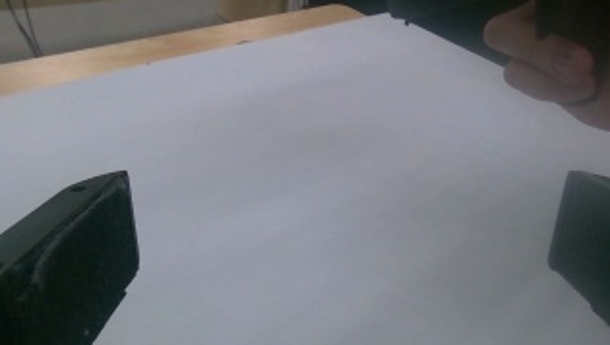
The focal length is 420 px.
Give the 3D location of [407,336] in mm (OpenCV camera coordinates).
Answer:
(58, 92, 235)

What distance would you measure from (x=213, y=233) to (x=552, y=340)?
0.216 meters

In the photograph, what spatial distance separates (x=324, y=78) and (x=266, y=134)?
0.134 m

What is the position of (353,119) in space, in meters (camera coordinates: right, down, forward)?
(0.047, -0.052, 0.410)

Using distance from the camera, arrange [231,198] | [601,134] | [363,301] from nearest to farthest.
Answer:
[363,301] → [231,198] → [601,134]

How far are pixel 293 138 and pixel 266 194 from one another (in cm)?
7.7

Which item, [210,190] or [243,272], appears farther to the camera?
[210,190]

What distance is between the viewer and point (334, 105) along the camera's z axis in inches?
16.74

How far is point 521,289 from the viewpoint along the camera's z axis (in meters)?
0.267

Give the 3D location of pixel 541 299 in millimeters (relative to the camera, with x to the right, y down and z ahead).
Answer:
(148, 80, 264)

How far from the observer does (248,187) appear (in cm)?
31.3

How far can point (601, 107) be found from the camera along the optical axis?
0.723 ft

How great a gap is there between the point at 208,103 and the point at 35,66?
0.683ft

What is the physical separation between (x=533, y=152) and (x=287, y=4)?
1.670 metres

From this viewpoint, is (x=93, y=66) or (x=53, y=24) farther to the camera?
(x=53, y=24)

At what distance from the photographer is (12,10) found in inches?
50.41

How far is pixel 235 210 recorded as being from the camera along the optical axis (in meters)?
0.294

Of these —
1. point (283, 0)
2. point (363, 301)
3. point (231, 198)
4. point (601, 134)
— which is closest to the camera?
point (363, 301)

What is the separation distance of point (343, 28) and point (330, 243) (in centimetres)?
39.6

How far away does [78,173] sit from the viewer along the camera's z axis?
0.303 m

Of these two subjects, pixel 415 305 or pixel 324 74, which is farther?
pixel 324 74

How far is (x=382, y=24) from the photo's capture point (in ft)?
2.018

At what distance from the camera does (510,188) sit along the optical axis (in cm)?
35.3
